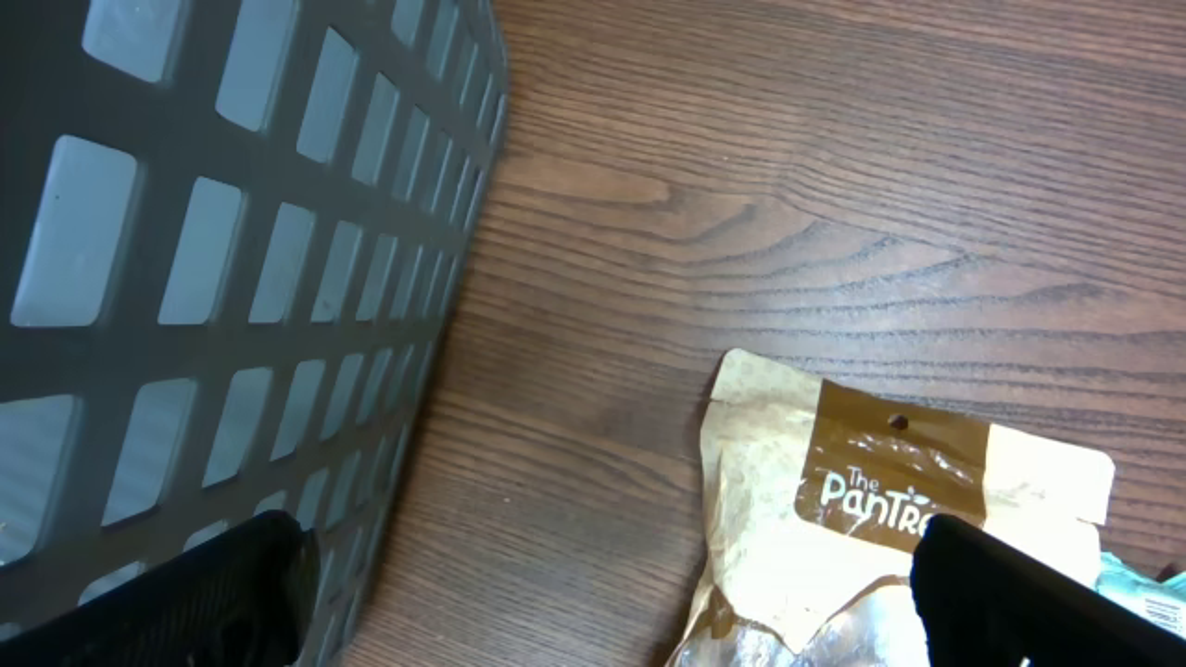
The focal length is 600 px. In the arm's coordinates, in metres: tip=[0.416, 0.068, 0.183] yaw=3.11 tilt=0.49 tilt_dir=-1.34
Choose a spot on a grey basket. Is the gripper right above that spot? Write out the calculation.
Grey basket: at (252, 139)
Where the gripper would land: (649, 415)
Gap right in the image ≈ -0.066 m
Gap up in the image ≈ 0.071 m
Image right, in the arm's axes = (cos(yaw), sin(yaw)) = (cos(3.11), sin(3.11)) = (-1.000, 0.032)
Image up, in the arm's axes = (-sin(yaw), cos(yaw)) = (-0.032, -1.000)
Move = gap right · image right + gap up · image up = -0.066 · (-1.000, 0.032) + 0.071 · (-0.032, -1.000) = (0.064, -0.073) m
Target = tip + move = (0.416, 0.068) + (0.064, -0.073) = (0.480, -0.005) m
Length of the move = √(0.064² + (-0.073)²) = 0.097 m
Lined up (within 0.02 m)? 0.097 ≥ 0.02, so no
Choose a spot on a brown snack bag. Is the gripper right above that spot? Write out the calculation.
Brown snack bag: at (838, 464)
Where the gripper would land: (649, 415)
Gap right in the image ≈ 0.077 m
Gap up in the image ≈ -0.015 m
Image right, in the arm's axes = (cos(yaw), sin(yaw)) = (cos(3.11), sin(3.11)) = (-1.000, 0.032)
Image up, in the arm's axes = (-sin(yaw), cos(yaw)) = (-0.032, -1.000)
Move = gap right · image right + gap up · image up = 0.077 · (-1.000, 0.032) + (-0.015) · (-0.032, -1.000) = (-0.077, 0.017) m
Target = tip + move = (0.416, 0.068) + (-0.077, 0.017) = (0.339, 0.085) m
Length of the move = √((-0.077)² + 0.017²) = 0.079 m
Lined up (within 0.02 m)? 0.079 ≥ 0.02, so no
